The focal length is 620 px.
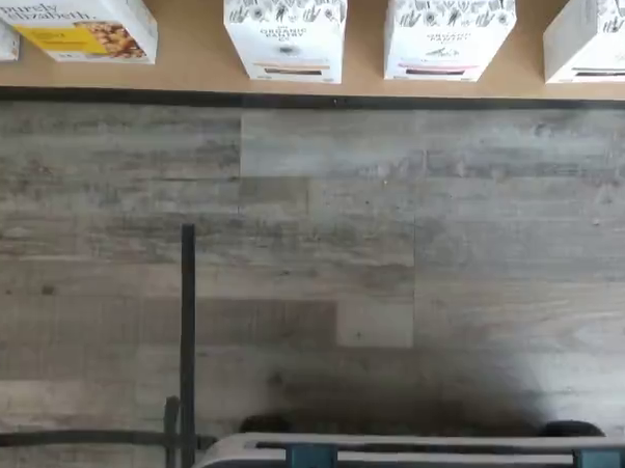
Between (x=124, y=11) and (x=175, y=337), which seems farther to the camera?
(x=175, y=337)

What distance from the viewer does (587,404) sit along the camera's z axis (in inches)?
32.72

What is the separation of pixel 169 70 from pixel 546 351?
2.050ft

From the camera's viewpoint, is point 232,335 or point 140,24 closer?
point 140,24

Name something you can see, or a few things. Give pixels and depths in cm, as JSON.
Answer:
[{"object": "white box", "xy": [283, 34], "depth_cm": 66.7}]

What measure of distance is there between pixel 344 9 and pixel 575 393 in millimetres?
578

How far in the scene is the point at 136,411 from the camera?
86.7cm

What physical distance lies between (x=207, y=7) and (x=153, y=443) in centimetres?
58.9

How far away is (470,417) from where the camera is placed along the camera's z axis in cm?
83.7

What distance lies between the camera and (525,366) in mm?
840

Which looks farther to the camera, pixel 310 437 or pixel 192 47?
pixel 192 47

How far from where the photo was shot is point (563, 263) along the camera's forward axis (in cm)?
85.0

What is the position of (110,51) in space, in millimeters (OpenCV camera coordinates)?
(-248, -224, 784)

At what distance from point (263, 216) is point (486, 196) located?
1.022 ft

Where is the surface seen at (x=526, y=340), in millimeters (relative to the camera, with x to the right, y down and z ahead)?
(290, 145, 843)

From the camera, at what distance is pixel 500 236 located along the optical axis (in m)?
0.86

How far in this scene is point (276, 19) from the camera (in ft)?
2.09

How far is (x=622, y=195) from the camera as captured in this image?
85.4 centimetres
